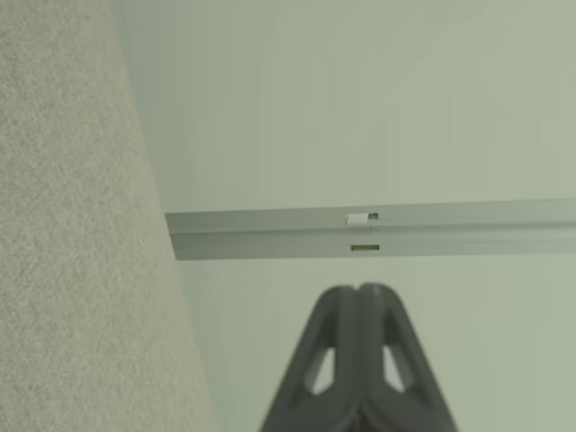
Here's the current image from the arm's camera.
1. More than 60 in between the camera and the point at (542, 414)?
no
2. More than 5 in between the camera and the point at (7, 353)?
yes
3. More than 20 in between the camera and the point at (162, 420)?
no
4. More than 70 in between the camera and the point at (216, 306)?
no
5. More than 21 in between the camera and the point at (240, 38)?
yes
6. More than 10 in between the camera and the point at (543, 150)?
yes
